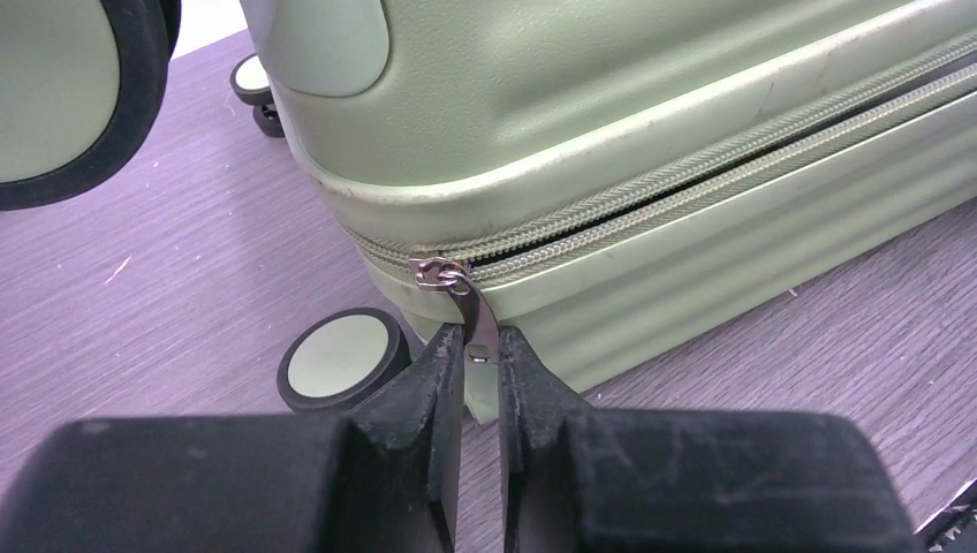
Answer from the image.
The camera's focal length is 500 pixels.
Question: To move the zip at pixel (934,80) onto the spot where the corner wheel at pixel (347,354) is, which way and how far in camera left/right, up/down and forward/back?
Answer: Left by 7.5 inches, then down by 3.5 inches, then forward by 2.4 inches

Question: If someone dragged the luggage at pixel (649,154) to the corner wheel at pixel (347,354), would that drag bring the object closer to the camera or farther from it?
Answer: Farther

Question: To bring the zip at pixel (934,80) to the luggage at pixel (649,154), is the motion to the right or to the left in the image?
Answer: Left

Question: If the corner wheel at pixel (347,354) is your reference, is the luggage at pixel (649,154) up or down in this image?
Answer: Up

